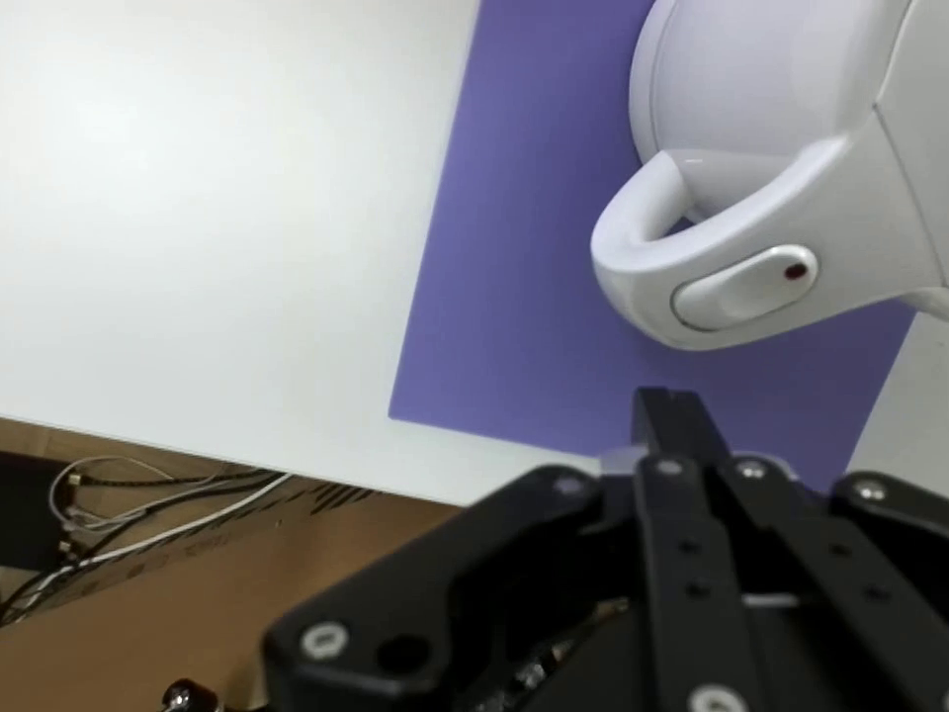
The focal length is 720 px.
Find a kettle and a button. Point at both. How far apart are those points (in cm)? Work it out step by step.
Kettle: at (793, 69), depth ≈ 19.1 cm
Button: at (743, 290), depth ≈ 18.7 cm
Offset in the image plane ≈ 6.0 cm
Depth offset = 19.1 − 18.7 = 0.4 cm
Straight-line distance = √(offset in the image plane² + depth offset²) = √(6.0² + 0.4²) = 6.0 cm
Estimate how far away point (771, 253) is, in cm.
18.1
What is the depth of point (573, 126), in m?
0.330
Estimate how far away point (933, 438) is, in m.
0.414
